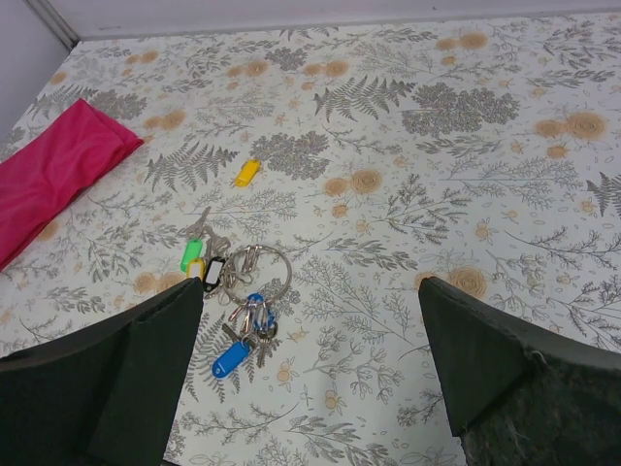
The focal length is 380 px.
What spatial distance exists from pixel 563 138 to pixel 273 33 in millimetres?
528

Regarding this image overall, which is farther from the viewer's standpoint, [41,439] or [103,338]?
[103,338]

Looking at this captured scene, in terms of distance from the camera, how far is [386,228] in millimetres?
462

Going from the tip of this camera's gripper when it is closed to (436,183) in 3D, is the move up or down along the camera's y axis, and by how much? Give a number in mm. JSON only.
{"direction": "up", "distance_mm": 86}

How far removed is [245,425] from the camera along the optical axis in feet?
1.276

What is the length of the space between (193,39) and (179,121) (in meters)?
0.236

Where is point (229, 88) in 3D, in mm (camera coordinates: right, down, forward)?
(-147, -258, 658)

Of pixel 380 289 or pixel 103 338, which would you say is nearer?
pixel 103 338

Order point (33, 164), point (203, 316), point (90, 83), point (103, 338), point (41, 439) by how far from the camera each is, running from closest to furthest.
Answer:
point (41, 439), point (103, 338), point (203, 316), point (33, 164), point (90, 83)

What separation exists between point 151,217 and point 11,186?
275mm

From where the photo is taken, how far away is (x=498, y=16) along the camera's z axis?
60.3 cm

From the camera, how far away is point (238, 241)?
50.1 cm

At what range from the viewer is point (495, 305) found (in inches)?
15.47

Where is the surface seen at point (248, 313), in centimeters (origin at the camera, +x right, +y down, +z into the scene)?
(-7.6, 8.9, 44.7)

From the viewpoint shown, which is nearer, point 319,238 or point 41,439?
point 41,439

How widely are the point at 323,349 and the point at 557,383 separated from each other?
35.7 cm

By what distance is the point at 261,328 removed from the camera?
0.432 metres

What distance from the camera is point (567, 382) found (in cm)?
6.4

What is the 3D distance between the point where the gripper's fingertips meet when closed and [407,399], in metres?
0.276

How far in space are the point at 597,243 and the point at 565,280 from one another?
0.058 meters

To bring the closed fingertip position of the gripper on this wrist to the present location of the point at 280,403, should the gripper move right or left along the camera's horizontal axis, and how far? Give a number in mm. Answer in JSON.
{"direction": "left", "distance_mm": 34}

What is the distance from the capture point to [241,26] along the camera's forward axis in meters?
0.754

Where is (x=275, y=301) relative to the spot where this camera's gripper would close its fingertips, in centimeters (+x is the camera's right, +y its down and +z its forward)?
(-4.5, 5.7, 29.9)

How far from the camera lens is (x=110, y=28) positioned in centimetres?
85.1

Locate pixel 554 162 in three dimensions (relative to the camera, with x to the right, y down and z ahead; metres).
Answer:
(0.292, -0.091, 0.456)

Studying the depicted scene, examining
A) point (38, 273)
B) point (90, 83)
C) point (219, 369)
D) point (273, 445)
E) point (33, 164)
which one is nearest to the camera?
point (273, 445)

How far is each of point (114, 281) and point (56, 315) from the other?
3.46 inches
